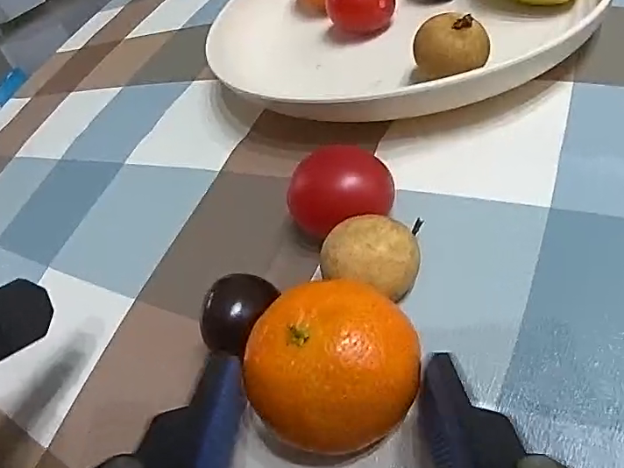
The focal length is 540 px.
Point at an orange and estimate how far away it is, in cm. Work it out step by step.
Position in the image: (335, 351)
Opposite edges: (271, 305), (393, 427)
Size in the image = √((393 - 271)² + (427 - 305)²) = 173 px
Actual size ≈ 3.9 cm
Distance from the camera = focal length · actual size / size in the image = 540 · 3.9 / 173 = 12.2 cm
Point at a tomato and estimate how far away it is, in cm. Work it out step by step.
Position in the image: (339, 181)
Opposite edges: (288, 206), (386, 169)
Size in the image = √((386 - 288)² + (206 - 169)²) = 105 px
Actual size ≈ 3.2 cm
Distance from the camera = focal length · actual size / size in the image = 540 · 3.2 / 105 = 16.5 cm
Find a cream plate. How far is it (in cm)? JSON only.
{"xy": [281, 55], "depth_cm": 26.0}
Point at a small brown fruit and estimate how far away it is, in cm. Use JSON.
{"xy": [451, 43], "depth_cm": 18.3}
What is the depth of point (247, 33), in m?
0.268
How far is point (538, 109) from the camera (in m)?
0.184
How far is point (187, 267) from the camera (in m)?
0.192
